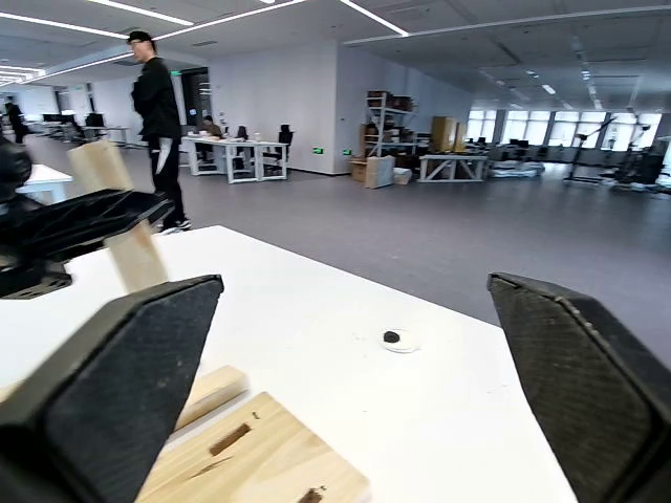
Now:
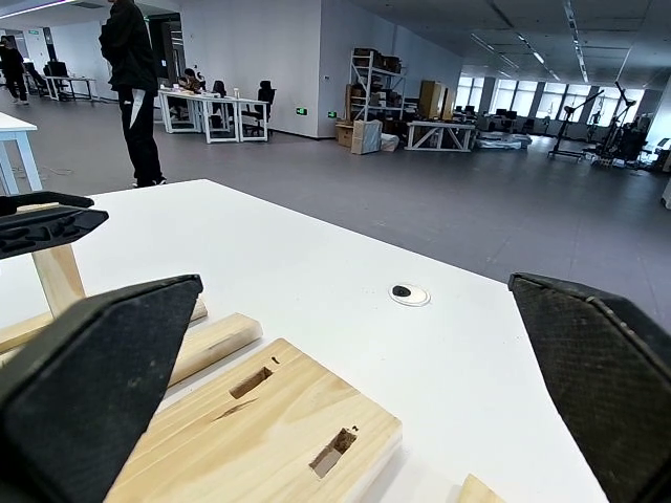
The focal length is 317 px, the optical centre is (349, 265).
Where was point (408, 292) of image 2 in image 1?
[398, 338]
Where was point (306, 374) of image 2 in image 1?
[283, 430]
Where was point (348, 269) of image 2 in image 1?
[342, 315]
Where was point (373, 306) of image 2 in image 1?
[362, 354]
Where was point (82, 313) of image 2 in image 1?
on the gripper
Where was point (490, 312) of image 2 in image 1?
[479, 360]
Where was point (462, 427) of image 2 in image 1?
[436, 486]
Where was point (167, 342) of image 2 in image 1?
on the gripper
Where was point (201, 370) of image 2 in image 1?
[189, 423]
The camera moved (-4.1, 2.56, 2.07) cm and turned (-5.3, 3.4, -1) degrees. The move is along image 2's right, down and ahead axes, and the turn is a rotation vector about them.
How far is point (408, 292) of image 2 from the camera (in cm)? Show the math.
Same point in image 1: (398, 338)
Lens distortion: small
Corrected for the turn = (398, 338) rotated by (5.3, -3.4, 1) degrees = (377, 308)
Shift in x = 377 - 408 = -31 px
Pixels from centre = 377 - 349 = 28 px
Depth = (focal length * move right - pixels from centre * move ahead) / shift = (317 * (-4.1) - 28 * 2.07) / (-31) = (-1299.7 - 57.96) / (-31) = -1357.66 / (-31) = 43.8 cm
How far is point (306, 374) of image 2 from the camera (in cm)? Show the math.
Same point in image 1: (283, 430)
Lens distortion: small
Corrected for the turn = (283, 430) rotated by (5.3, -3.4, 1) degrees = (264, 395)
Shift in x = 264 - 306 = -42 px
Pixels from centre = 264 - 349 = -85 px
Depth = (focal length * move right - pixels from centre * move ahead) / shift = (317 * (-4.1) - (-85) * 2.07) / (-42) = (-1299.7 - (-175.95)) / (-42) = -1123.75 / (-42) = 26.8 cm
